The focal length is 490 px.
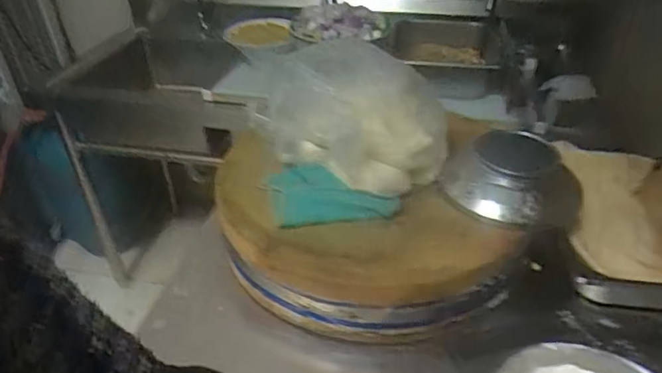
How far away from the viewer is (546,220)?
65.2cm

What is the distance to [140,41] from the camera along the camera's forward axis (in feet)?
5.443

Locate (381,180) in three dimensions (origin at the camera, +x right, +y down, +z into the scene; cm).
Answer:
(7.1, -0.8, 68.8)

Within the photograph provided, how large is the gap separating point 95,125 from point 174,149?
0.259 metres

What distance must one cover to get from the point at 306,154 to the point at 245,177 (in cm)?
9.3

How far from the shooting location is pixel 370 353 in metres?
0.621

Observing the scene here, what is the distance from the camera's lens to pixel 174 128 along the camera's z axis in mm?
1327

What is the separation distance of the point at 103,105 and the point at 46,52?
0.433 meters

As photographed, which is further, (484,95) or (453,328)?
(484,95)

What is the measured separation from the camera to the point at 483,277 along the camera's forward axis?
585mm

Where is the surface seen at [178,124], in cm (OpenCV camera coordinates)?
(-40.7, -16.5, 131.7)

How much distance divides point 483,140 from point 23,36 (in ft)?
4.914

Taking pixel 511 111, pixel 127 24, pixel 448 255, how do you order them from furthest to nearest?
pixel 127 24 > pixel 511 111 > pixel 448 255

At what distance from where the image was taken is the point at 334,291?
56.8cm

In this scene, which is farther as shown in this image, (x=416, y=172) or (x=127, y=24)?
(x=127, y=24)

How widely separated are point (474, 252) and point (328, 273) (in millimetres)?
172

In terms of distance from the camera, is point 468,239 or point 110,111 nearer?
point 468,239

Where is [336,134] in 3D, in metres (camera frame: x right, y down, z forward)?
(0.007, -0.065, 0.616)

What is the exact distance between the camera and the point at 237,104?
1170 mm

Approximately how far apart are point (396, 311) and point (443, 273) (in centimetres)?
7.1

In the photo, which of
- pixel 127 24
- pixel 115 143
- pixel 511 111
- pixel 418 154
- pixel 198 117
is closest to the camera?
pixel 418 154

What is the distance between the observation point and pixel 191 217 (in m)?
1.892

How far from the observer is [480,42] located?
1377mm
